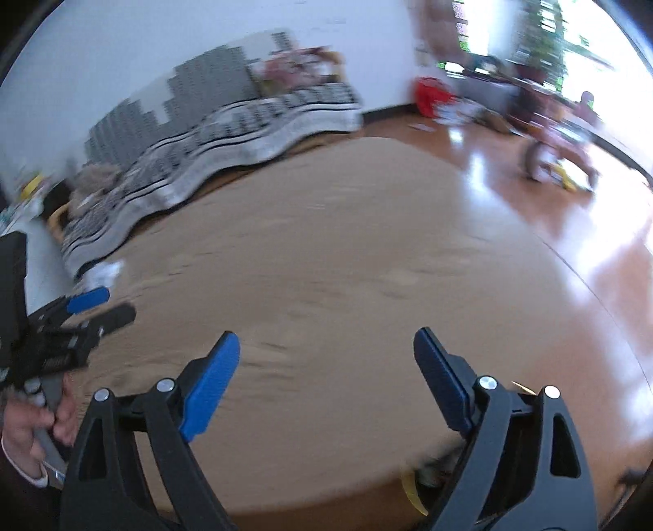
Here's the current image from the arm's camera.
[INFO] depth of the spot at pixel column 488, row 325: 19 cm
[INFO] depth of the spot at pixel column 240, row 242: 34 cm
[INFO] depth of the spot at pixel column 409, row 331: 20 cm
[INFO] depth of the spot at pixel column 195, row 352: 23 cm
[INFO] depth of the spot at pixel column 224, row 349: 10 cm
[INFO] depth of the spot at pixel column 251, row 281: 28 cm
